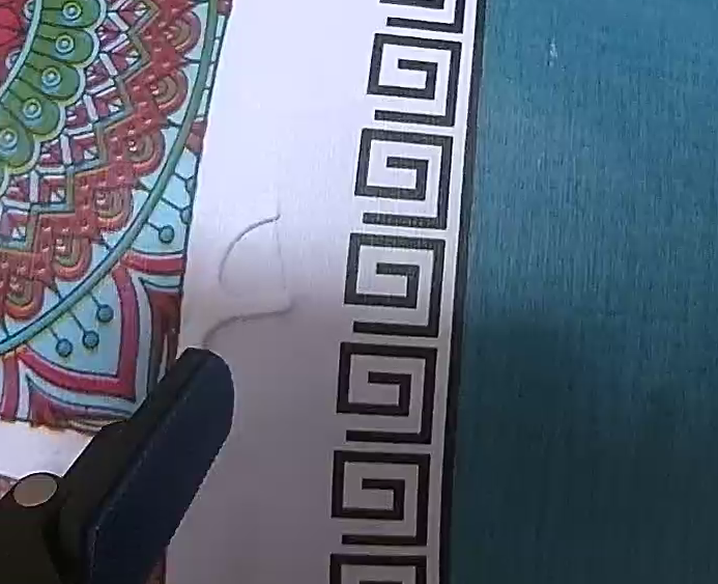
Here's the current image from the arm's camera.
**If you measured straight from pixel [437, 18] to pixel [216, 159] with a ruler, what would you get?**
6.5 cm.

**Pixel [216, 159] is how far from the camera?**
14.7 cm.

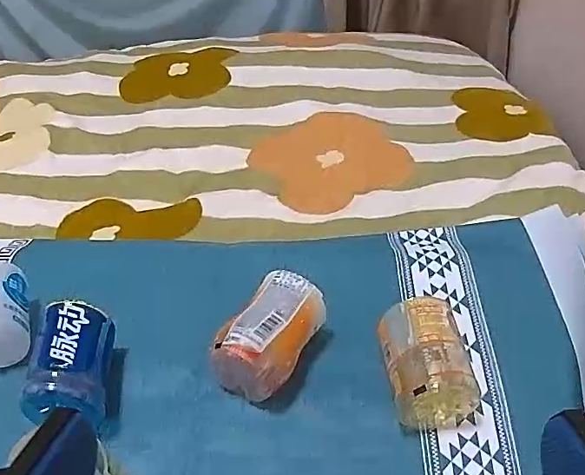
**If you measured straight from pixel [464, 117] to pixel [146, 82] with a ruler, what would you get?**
69.6 cm.

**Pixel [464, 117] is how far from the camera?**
102.9 cm.

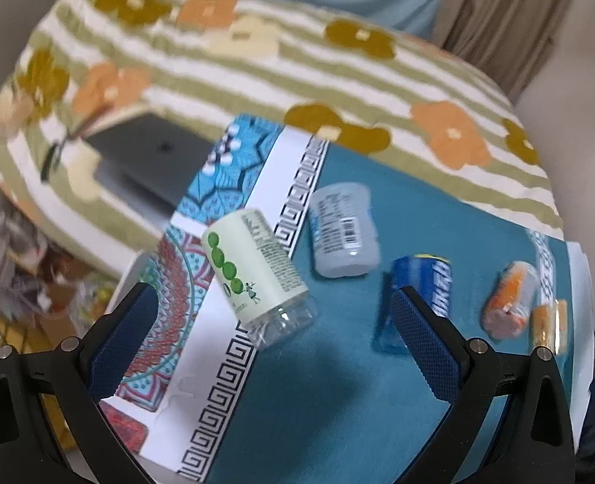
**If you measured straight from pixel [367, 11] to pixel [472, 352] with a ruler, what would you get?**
151.0 cm.

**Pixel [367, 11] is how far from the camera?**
98.7 cm.

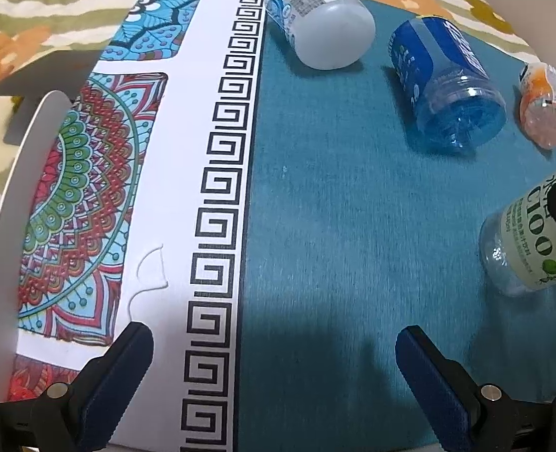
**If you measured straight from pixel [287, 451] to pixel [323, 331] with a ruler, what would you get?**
6.6 cm.

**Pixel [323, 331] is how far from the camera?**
15.0 cm.

